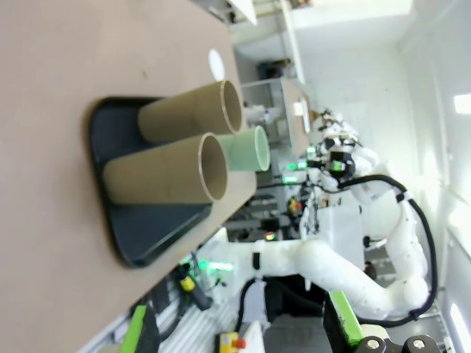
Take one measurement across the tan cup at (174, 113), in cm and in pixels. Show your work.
Real span ~ 17.2 cm
Opposite edges: (137, 119), (241, 105)
Span in pixels = sqrt((241 - 137)**2 + (119 - 105)**2) = 105 px
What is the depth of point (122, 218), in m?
0.450
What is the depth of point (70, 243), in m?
0.357
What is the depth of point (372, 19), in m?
3.294
